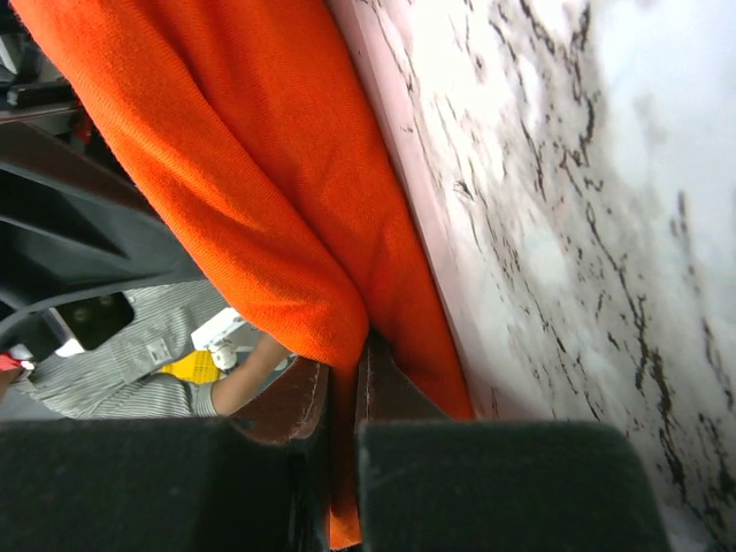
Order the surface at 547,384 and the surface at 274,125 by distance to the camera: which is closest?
The surface at 547,384
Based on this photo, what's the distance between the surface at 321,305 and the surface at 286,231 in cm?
1.9 cm
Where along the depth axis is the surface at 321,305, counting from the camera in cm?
10.8 cm
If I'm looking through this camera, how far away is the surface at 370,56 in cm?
10.2 cm
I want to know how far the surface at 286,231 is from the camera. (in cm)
10.6 cm
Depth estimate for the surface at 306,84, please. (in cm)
10.5 cm
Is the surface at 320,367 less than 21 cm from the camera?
Yes
